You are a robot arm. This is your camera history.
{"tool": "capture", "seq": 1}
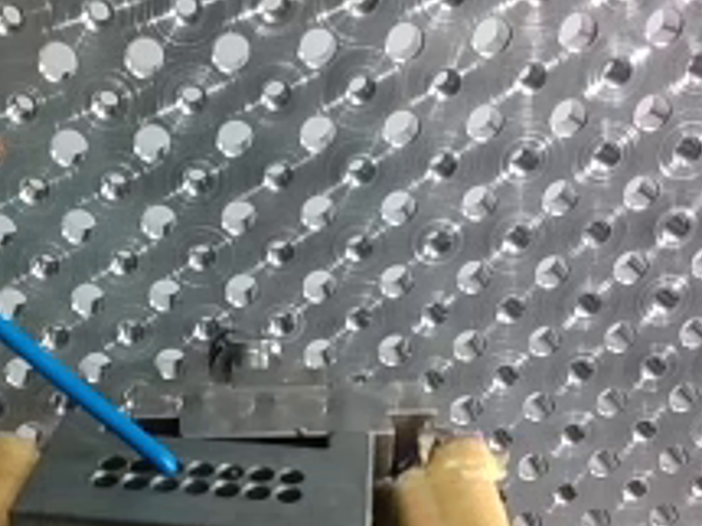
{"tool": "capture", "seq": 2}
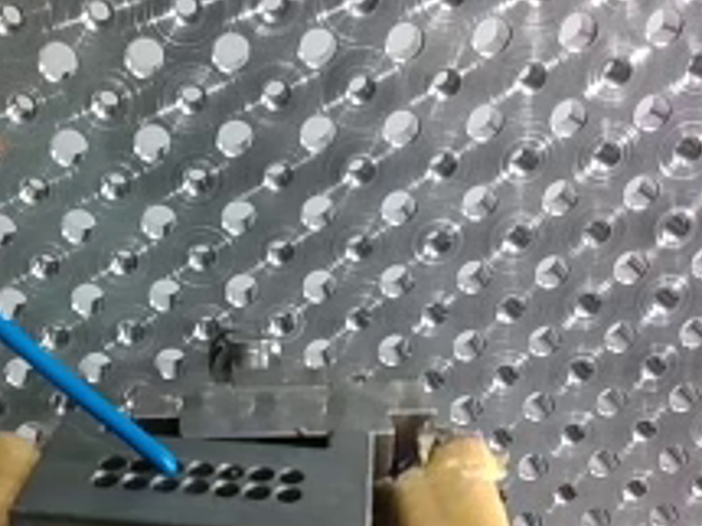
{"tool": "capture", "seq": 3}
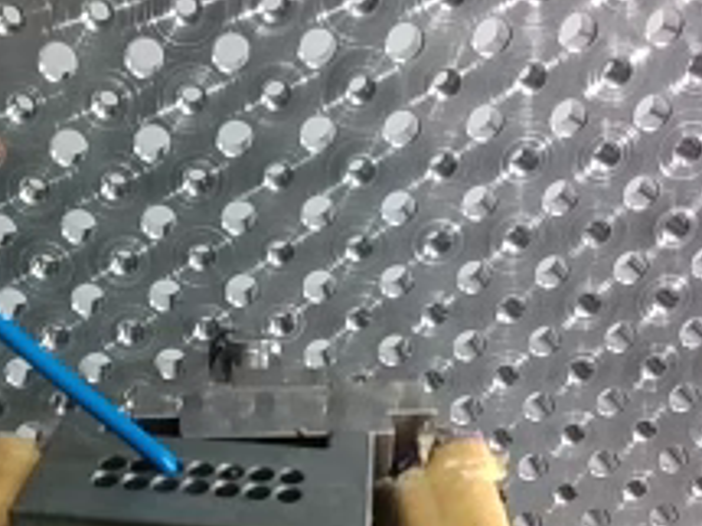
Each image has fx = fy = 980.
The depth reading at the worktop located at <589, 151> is 0.252 m.
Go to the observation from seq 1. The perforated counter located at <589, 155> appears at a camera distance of 0.252 m.
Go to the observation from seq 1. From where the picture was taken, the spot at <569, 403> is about 0.278 m away.
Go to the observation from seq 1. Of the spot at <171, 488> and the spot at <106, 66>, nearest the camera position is the spot at <171, 488>.
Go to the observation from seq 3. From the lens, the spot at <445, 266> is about 0.257 m away.
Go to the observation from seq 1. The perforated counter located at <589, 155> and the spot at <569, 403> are 0.070 m apart.
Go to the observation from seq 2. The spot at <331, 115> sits 0.238 m from the camera.
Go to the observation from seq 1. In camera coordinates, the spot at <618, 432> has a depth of 0.284 m.
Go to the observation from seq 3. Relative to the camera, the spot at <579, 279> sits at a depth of 0.265 m.
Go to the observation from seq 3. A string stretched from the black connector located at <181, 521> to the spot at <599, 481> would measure 0.180 m.
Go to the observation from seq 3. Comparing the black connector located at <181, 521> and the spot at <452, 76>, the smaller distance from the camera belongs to the black connector located at <181, 521>.
